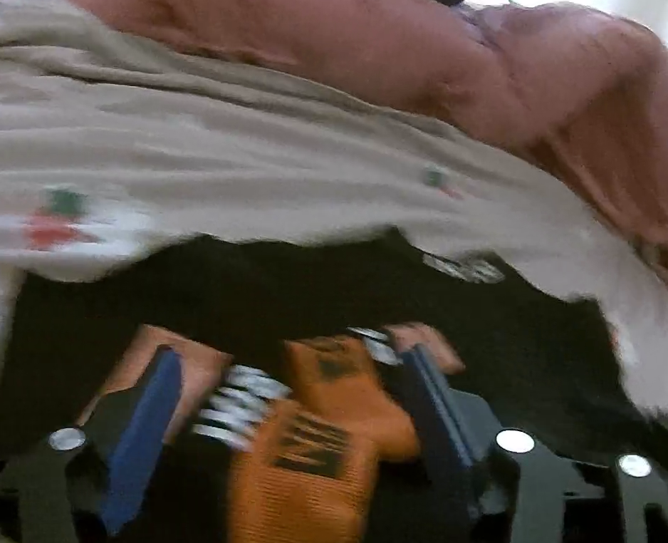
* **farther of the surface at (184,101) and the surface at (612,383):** The surface at (184,101)
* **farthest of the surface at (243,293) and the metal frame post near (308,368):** Metal frame post not found
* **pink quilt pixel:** (432,28)
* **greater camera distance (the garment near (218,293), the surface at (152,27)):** The surface at (152,27)
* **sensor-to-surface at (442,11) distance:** 60 cm
